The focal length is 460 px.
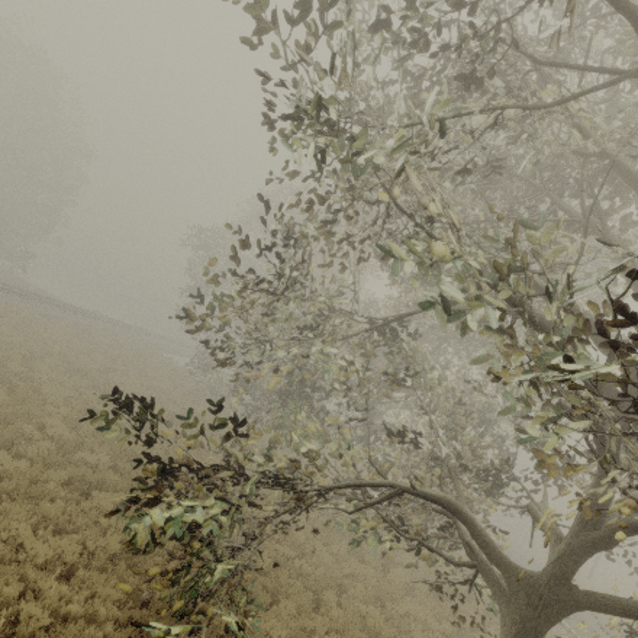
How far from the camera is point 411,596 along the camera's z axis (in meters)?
12.8

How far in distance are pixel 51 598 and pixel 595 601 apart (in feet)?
23.4

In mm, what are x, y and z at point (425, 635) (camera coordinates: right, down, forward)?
(2606, 7749, 10302)

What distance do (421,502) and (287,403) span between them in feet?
20.7

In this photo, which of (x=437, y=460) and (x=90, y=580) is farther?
(x=437, y=460)

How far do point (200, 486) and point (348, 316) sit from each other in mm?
3442

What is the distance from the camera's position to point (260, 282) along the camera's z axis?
672 cm

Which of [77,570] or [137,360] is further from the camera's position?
[137,360]

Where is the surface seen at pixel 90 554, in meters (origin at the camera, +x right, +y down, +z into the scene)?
(-3.86, 4.07, 7.99)

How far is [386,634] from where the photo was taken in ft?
29.9

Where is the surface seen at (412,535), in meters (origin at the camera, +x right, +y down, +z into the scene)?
(1.50, 3.46, 6.92)

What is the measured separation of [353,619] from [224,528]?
5789mm

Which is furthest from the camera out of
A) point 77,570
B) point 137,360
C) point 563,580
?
point 137,360

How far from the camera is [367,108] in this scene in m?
3.57

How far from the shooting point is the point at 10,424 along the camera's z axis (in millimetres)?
11754

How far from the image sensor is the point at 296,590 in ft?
31.4

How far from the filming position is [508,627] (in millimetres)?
5541

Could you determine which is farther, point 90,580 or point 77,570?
point 77,570

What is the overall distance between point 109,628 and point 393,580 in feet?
31.2

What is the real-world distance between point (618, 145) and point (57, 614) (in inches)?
392

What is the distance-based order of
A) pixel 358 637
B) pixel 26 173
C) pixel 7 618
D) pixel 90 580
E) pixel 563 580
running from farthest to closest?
pixel 26 173
pixel 358 637
pixel 90 580
pixel 7 618
pixel 563 580

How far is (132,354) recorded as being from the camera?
3104 cm

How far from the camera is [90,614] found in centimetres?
661
